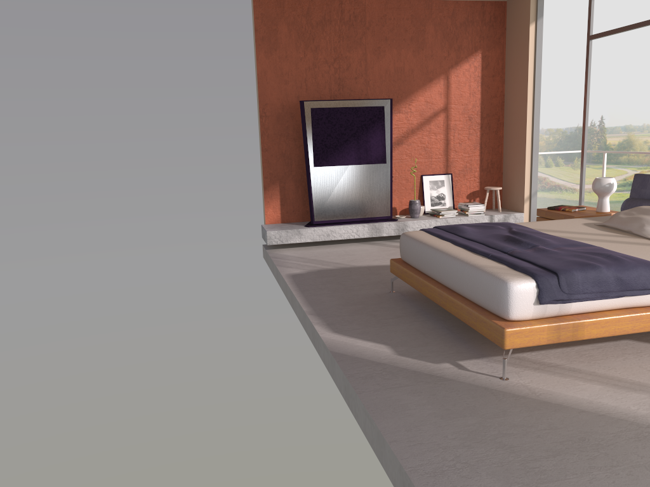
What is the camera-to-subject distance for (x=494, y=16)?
774 centimetres

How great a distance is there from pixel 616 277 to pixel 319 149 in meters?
4.42

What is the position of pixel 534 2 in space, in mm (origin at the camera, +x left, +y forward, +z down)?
(-2685, 7225, -3092)

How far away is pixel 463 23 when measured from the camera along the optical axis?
767 centimetres

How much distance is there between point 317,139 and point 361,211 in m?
1.08

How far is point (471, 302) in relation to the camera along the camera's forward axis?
12.1 feet

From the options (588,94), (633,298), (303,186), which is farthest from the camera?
(303,186)

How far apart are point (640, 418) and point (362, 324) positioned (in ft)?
6.49

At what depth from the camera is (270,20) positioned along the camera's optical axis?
7111 millimetres

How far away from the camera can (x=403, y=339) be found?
3922 millimetres

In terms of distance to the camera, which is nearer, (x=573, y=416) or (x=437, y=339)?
(x=573, y=416)

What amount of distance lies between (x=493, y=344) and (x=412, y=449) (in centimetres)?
144

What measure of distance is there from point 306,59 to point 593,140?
18590mm

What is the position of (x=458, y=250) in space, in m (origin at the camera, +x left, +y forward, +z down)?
(-0.97, 4.07, 0.05)

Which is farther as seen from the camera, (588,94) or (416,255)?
(588,94)

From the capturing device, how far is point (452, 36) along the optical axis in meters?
7.67

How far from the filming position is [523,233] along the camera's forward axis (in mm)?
4283

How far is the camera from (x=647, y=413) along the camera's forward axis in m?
2.80

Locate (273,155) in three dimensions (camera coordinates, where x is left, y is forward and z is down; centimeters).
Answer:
(68, 742, -116)

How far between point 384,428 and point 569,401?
3.34ft

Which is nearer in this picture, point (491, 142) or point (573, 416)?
point (573, 416)

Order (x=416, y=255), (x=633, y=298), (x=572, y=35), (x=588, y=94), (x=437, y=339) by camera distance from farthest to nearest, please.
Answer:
(x=572, y=35) > (x=588, y=94) > (x=416, y=255) > (x=437, y=339) > (x=633, y=298)
